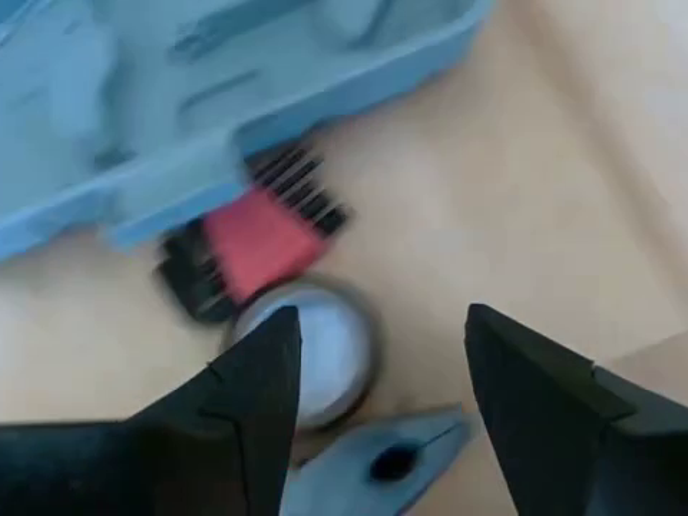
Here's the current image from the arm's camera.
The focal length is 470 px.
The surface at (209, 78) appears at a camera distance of 16 centimeters.
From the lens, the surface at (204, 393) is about 7 centimeters away.
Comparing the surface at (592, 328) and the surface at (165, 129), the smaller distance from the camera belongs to the surface at (592, 328).
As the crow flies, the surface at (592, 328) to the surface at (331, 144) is 10 centimeters.
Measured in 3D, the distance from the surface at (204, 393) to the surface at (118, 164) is 12 centimeters.
